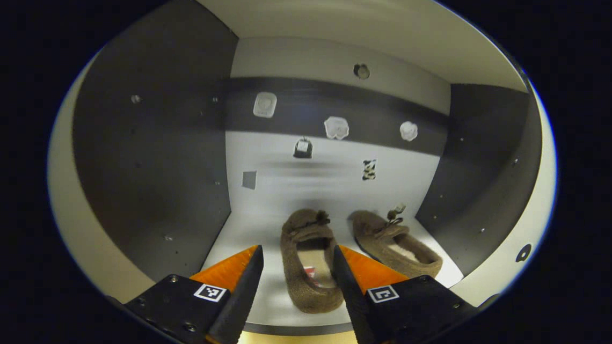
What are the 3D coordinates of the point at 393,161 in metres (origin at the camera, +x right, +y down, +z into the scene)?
(0.183, -0.026, 0.327)

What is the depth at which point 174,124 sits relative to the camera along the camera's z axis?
0.422 feet

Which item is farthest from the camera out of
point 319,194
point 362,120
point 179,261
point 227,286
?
point 319,194

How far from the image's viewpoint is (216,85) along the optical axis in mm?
196

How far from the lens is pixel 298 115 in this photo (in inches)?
10.86

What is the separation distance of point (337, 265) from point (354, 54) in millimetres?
348

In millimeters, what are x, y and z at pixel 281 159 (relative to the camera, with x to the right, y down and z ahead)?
(-44, -26, 308)

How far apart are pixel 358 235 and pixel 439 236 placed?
22.5 centimetres

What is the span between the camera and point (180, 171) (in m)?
0.15

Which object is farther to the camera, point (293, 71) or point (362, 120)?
point (362, 120)

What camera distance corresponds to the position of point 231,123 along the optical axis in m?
0.27

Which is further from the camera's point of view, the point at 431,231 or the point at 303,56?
the point at 431,231

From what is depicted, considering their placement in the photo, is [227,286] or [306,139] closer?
[227,286]

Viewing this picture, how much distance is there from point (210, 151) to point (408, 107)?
0.37 m

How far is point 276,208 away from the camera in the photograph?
0.35 metres

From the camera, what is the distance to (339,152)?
311 mm

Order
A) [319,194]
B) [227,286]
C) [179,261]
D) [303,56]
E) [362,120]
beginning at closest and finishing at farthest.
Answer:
[227,286] → [179,261] → [303,56] → [362,120] → [319,194]

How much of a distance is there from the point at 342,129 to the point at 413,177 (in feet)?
0.73

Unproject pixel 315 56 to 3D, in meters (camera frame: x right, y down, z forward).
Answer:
(0.018, -0.224, 0.229)

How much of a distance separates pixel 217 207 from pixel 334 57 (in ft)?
1.19

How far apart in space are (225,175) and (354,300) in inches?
12.10

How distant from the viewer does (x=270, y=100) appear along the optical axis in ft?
0.85

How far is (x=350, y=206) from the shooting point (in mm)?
370
